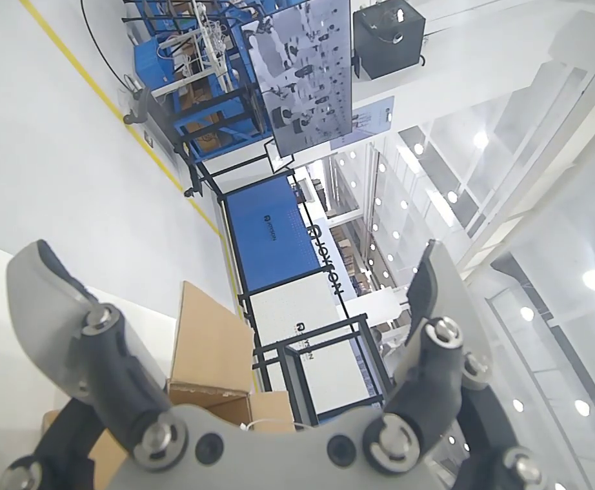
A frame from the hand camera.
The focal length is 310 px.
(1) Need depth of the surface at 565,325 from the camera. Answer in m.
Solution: 5.25
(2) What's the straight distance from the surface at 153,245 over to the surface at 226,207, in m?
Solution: 2.19
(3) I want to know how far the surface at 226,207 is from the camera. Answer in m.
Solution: 4.15
